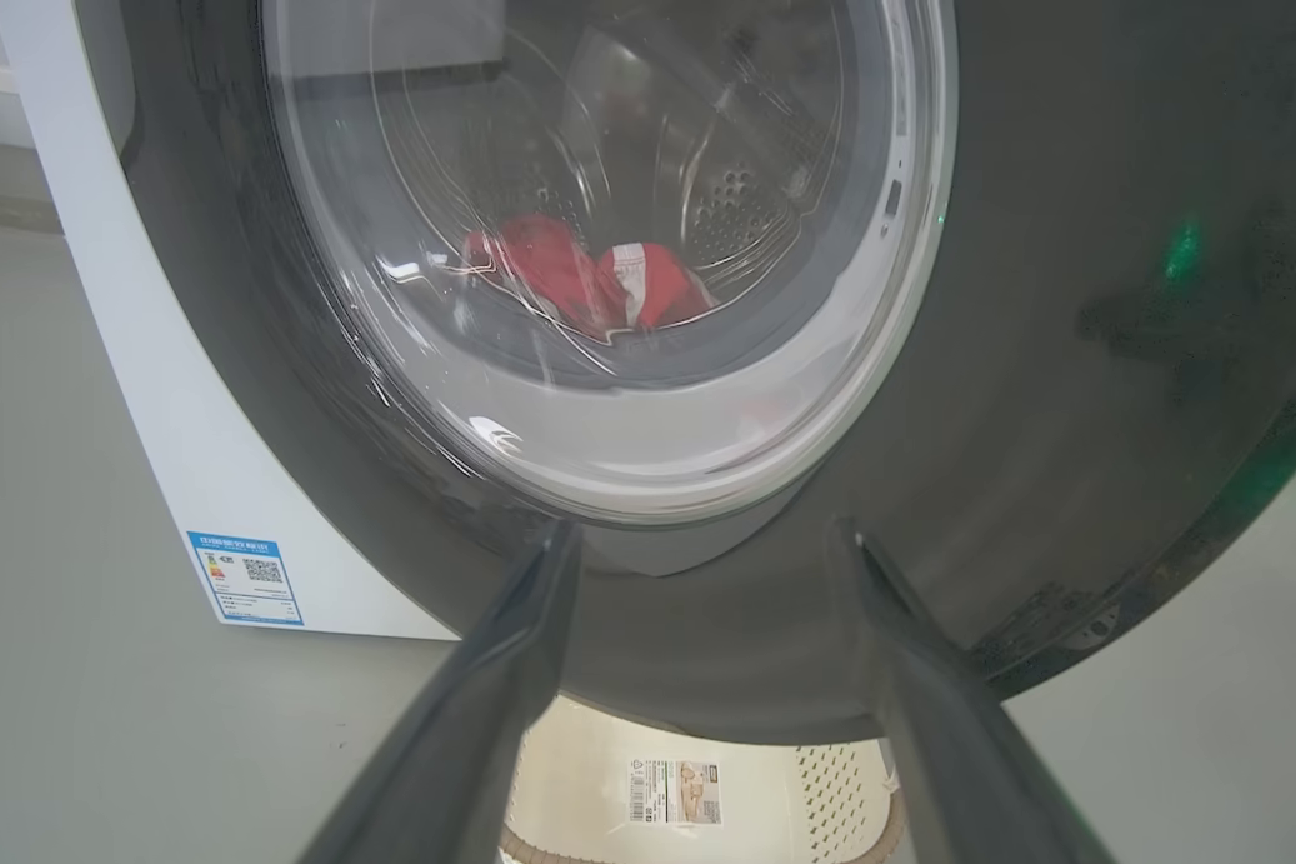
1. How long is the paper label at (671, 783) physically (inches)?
3.2 in
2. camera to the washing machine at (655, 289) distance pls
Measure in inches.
18.3 in
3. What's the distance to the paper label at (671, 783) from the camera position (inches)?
21.7 in
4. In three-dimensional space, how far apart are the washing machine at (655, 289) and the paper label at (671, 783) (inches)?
16.9 in
